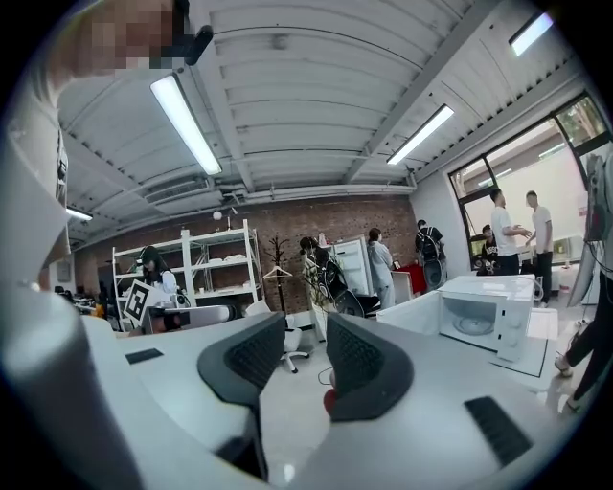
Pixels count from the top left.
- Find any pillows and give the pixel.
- I'd need a view that shows the pillows, and this one doesn't.
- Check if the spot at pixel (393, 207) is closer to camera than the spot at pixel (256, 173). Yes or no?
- no
